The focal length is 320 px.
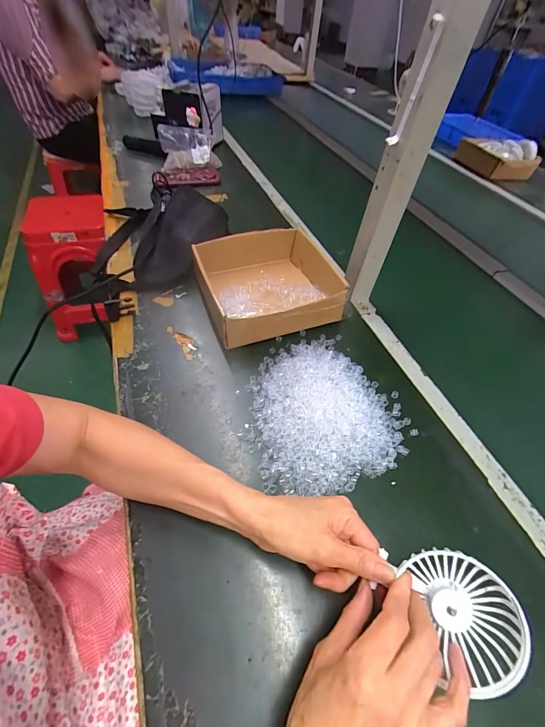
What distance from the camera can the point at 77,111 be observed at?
1413 millimetres

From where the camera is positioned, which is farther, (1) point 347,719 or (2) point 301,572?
(2) point 301,572

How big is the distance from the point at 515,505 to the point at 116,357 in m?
0.55

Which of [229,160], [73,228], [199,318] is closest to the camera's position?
[199,318]

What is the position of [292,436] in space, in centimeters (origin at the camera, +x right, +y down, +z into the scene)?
(2.3, 8.7, 38.3)

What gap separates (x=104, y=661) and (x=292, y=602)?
200mm

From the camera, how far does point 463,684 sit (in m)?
0.22

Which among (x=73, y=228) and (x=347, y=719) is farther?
(x=73, y=228)

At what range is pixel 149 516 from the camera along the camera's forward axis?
0.34 meters

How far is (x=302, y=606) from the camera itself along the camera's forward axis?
0.999ft

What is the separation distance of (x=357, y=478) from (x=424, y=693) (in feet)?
0.60

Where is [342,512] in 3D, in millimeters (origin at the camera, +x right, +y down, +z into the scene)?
(61, 131, 280)

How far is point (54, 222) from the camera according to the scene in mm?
1120

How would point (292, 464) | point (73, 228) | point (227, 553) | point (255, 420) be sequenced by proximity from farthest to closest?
point (73, 228) > point (255, 420) > point (292, 464) > point (227, 553)

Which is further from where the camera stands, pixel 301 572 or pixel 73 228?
pixel 73 228

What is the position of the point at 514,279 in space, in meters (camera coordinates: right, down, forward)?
(0.541, -0.188, 0.716)

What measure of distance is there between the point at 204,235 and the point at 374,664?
0.62 meters

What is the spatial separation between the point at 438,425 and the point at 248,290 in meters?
0.36

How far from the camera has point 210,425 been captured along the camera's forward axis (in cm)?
40.7

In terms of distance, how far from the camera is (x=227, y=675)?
267 mm

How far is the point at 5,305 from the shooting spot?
5.327ft

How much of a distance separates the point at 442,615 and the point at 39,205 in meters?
1.52

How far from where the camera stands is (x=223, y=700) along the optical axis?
0.26m
